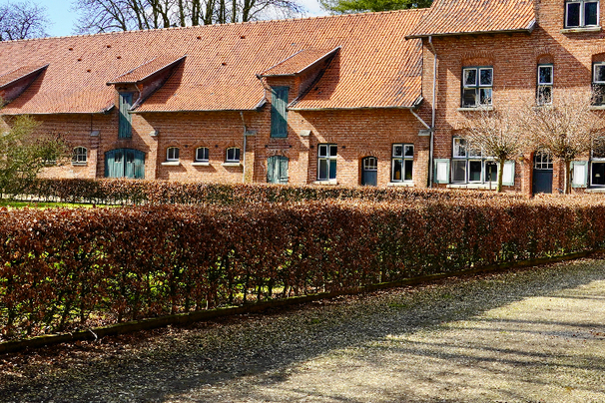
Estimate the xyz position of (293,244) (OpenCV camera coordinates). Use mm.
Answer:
(-110, 512, 10269)

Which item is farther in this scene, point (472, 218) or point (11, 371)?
point (472, 218)

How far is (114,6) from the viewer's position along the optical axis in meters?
52.2

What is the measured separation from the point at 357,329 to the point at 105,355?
110 inches

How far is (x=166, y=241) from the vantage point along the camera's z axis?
8.54 m

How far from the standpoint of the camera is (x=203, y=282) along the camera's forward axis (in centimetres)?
904

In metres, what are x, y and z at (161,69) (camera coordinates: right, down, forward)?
(-6.67, -6.28, 40.51)

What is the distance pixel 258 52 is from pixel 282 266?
99.2 feet

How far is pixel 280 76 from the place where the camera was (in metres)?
36.2

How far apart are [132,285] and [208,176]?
99.4 feet

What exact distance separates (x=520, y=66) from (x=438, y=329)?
24.6 meters

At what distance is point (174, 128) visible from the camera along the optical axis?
129ft

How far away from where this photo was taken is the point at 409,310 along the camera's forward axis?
34.1ft

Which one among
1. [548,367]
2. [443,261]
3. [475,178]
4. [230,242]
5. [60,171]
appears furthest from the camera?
[60,171]

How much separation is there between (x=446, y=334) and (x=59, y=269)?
3920 mm

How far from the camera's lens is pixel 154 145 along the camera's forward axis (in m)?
39.8

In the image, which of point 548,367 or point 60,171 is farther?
point 60,171

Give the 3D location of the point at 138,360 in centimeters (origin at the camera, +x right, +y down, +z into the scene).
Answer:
(-141, 136, 747)

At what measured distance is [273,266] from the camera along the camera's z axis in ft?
32.7

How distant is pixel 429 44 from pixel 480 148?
245 inches

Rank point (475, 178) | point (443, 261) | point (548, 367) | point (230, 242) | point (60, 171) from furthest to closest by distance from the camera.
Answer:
point (60, 171) > point (475, 178) > point (443, 261) > point (230, 242) > point (548, 367)

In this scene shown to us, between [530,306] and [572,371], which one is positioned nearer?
[572,371]

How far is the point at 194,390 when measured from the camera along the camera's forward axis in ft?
21.5
